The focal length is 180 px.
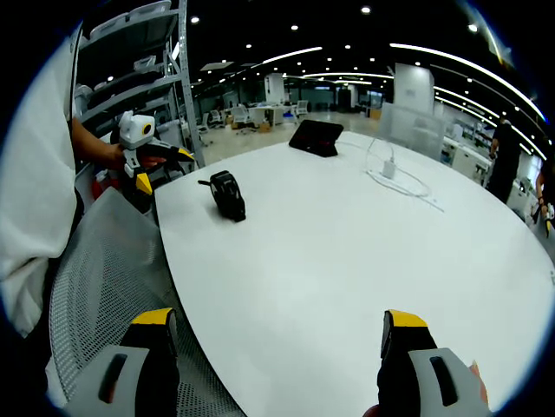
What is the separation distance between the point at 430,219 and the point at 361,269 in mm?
243

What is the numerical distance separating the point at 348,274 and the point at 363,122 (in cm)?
511.3

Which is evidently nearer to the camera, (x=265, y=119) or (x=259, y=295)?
(x=259, y=295)

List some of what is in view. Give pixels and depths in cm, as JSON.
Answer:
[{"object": "tape measure", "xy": [229, 194], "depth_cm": 34.5}]

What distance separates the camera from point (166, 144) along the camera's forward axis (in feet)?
1.166

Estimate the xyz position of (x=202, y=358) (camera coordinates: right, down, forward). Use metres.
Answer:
(-0.093, 0.164, 0.161)

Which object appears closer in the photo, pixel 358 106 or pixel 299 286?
pixel 299 286

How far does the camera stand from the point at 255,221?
0.341 m

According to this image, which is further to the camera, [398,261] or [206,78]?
[206,78]

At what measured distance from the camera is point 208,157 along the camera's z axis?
282.1 cm

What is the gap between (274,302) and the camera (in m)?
0.213

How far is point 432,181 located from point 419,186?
11.0 cm

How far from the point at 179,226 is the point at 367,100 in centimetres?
611.2

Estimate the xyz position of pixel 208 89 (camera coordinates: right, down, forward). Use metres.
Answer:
(-2.230, -4.135, 4.350)

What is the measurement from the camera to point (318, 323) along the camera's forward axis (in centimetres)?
18.6

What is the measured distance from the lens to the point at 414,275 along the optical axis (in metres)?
0.215

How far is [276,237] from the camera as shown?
30.5cm

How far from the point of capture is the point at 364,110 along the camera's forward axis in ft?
14.687
